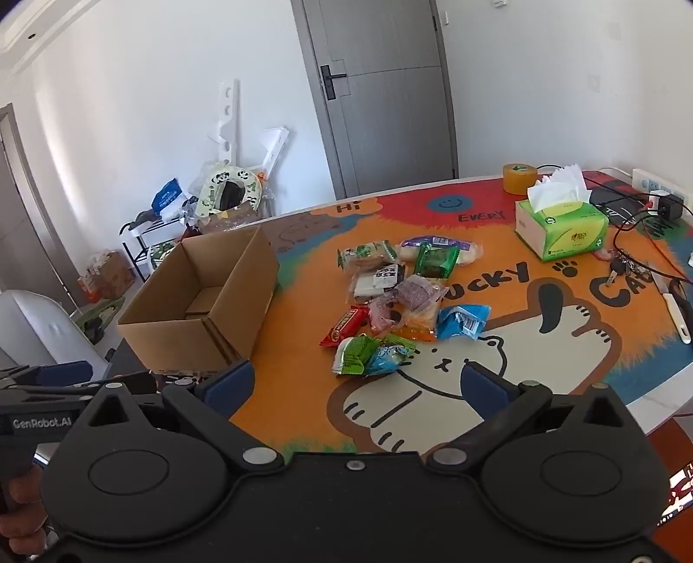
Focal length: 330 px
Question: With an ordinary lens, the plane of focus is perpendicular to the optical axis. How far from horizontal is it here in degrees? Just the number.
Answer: 55

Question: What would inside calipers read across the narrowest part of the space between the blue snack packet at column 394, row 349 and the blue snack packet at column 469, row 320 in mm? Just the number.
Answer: 34

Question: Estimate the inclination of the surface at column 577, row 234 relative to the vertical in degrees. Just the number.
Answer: 2

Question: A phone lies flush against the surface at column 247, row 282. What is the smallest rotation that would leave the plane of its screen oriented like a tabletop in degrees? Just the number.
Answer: 85

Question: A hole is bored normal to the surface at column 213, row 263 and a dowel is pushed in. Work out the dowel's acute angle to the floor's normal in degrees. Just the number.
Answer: 87

